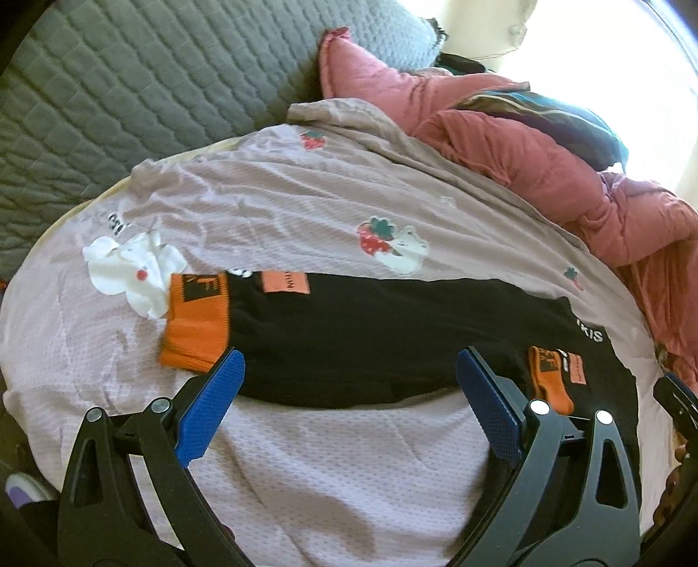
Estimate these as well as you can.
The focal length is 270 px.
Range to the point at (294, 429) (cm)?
15.3 centimeters.

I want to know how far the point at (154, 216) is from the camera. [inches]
9.7 inches.

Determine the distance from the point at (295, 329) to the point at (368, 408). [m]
0.081 meters.

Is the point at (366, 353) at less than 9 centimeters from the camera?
No.

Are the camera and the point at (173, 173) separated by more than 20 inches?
No.

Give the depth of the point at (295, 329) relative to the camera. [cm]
20.3 centimeters.

